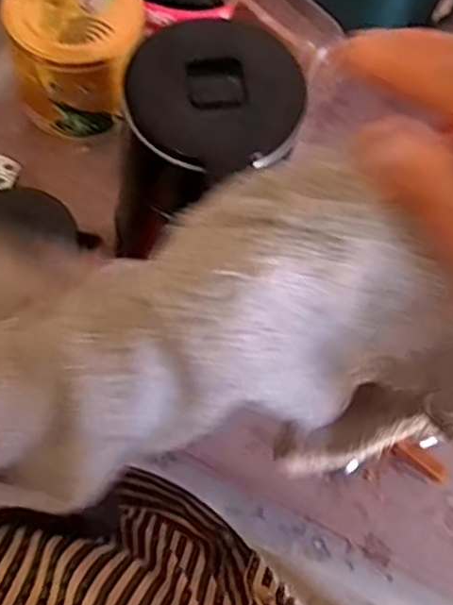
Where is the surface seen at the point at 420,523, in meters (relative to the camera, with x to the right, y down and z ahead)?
(0.184, 0.211, 0.641)

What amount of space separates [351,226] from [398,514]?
47.1cm

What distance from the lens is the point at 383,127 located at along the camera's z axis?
0.24 metres

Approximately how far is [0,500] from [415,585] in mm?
474

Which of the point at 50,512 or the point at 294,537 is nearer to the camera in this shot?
the point at 50,512

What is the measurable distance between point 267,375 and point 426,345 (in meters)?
0.08

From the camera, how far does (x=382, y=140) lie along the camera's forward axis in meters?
0.24

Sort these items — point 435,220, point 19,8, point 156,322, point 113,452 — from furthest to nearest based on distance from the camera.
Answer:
1. point 19,8
2. point 113,452
3. point 156,322
4. point 435,220

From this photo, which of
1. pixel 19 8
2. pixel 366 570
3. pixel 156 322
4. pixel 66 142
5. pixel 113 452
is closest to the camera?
pixel 156 322

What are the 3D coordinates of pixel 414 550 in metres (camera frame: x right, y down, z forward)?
(0.178, 0.237, 0.638)

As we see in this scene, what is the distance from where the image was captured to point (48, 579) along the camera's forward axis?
301 millimetres

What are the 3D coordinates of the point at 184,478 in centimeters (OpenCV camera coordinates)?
(-4.1, 16.9, 63.6)

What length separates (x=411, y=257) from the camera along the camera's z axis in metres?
0.26

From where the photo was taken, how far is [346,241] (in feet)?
0.82

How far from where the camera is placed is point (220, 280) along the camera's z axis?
0.25m

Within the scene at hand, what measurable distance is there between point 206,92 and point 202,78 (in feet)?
0.04

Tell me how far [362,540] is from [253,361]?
44.2 cm

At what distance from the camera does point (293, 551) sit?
0.63m

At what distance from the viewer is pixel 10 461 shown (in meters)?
0.30

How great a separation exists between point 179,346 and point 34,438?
95 mm

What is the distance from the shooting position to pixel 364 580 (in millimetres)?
631

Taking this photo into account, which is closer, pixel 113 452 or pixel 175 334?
pixel 175 334

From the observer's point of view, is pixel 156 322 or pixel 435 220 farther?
pixel 156 322
